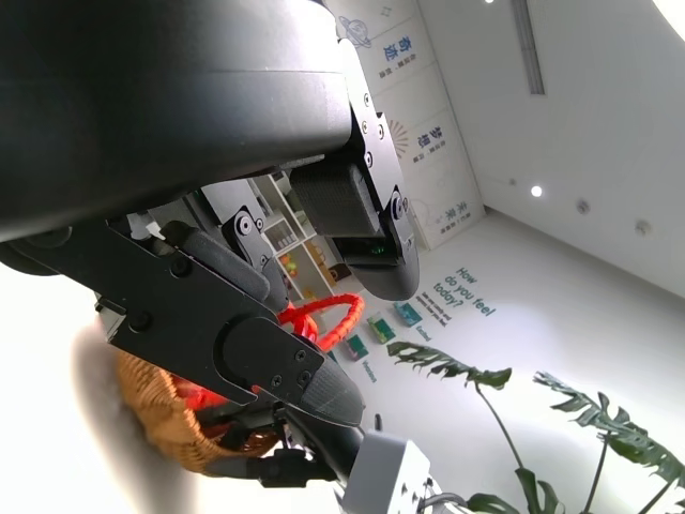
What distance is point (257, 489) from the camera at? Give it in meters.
0.5 m.
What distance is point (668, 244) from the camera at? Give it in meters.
2.6 m.
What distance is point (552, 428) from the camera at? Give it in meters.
2.5 m.
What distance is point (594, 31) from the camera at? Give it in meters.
2.3 m.
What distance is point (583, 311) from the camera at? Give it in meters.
3.0 m.
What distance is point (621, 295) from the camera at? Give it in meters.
2.9 m.
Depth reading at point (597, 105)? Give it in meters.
2.5 m.
